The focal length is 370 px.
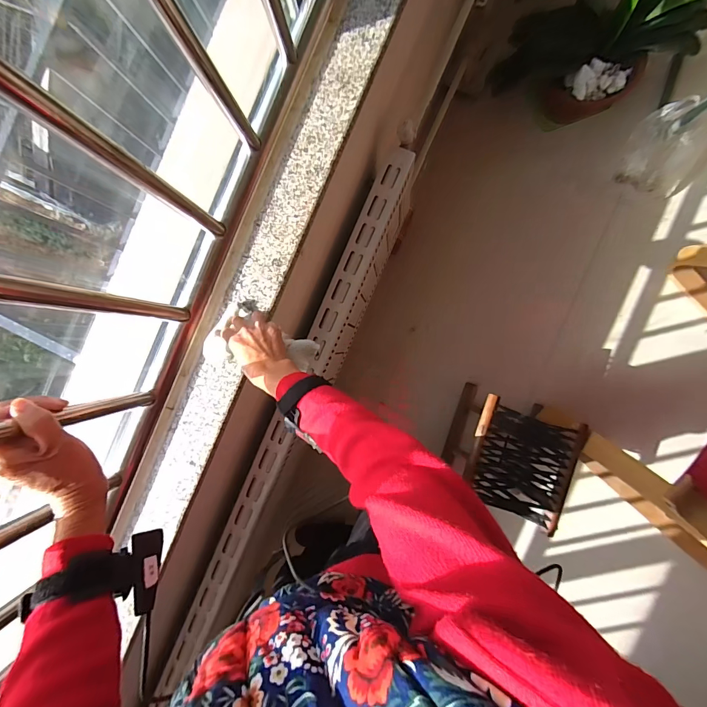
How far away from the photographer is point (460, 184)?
1.355 meters

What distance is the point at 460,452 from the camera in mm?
1188

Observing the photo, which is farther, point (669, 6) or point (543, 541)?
point (543, 541)

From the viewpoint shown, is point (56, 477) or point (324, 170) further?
point (324, 170)

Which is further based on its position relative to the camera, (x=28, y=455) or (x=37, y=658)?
(x=28, y=455)

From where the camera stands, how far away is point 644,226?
3.712 feet

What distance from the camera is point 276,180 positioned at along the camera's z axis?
59.3cm

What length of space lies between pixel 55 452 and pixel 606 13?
139.0cm

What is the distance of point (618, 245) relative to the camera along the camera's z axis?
1148mm

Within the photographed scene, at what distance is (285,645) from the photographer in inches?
8.92

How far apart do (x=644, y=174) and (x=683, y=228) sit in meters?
0.219

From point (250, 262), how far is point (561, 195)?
1128 millimetres

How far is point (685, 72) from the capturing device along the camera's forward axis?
134.9 centimetres

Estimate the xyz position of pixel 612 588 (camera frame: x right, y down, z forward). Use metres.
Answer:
(0.794, 0.718, 1.187)

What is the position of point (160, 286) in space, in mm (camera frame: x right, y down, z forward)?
(-379, -134, 710)

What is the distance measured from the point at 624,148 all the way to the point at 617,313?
0.488m

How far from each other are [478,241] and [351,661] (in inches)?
55.25

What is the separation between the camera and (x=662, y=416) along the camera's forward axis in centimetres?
112.9

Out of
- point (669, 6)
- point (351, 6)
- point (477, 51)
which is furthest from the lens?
point (477, 51)

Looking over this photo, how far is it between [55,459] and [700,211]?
5.434ft

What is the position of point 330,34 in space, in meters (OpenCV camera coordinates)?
(-0.038, -0.522, 0.581)

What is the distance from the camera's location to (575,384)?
1.185 m

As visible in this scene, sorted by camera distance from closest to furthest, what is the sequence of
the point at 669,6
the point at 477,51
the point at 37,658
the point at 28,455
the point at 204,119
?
the point at 37,658 < the point at 28,455 < the point at 204,119 < the point at 669,6 < the point at 477,51
